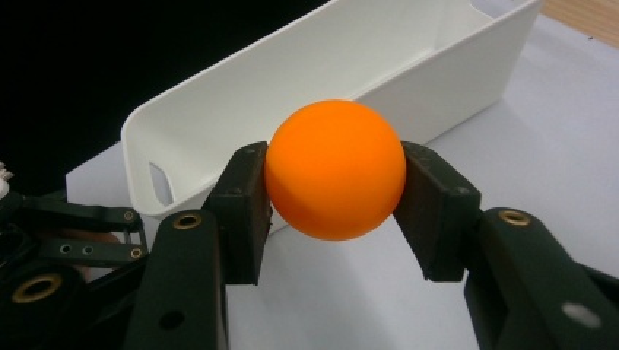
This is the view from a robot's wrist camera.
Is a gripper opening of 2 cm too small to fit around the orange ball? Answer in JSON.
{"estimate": true}

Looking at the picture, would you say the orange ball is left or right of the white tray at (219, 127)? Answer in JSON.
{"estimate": "right"}

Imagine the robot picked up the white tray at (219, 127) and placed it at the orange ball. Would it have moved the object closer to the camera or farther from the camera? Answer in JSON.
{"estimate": "closer"}

